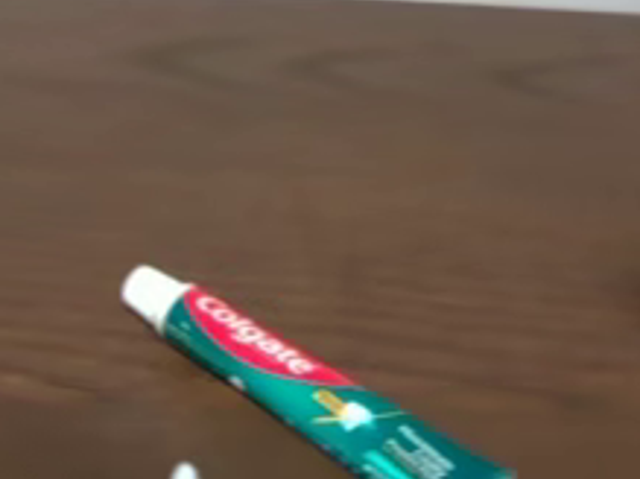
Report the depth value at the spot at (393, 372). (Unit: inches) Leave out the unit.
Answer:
13.5
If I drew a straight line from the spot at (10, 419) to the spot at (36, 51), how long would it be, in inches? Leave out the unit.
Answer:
10.3
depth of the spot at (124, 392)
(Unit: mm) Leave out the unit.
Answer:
322
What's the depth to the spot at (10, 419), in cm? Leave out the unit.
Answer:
30.9
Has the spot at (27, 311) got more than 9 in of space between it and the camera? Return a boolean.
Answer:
true
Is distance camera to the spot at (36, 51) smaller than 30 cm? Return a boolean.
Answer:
false
